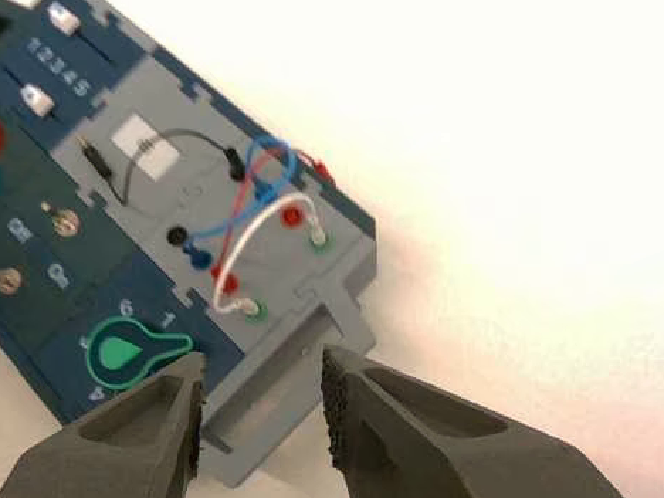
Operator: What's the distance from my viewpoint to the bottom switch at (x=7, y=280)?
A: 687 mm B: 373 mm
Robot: B: 373 mm
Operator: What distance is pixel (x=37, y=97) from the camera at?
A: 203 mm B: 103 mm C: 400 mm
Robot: C: 400 mm
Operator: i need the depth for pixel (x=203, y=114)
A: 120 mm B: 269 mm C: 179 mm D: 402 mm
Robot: D: 402 mm
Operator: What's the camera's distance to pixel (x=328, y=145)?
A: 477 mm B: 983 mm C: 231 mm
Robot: A: 477 mm
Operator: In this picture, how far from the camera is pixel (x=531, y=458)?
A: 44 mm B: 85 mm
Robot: B: 85 mm
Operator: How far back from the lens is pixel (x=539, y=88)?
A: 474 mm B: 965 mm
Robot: A: 474 mm
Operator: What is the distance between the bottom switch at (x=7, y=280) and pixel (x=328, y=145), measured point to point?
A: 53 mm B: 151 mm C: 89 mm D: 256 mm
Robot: D: 256 mm
